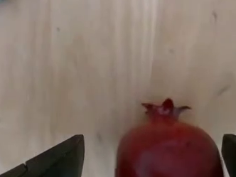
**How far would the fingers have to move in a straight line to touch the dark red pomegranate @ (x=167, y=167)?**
1.0 in

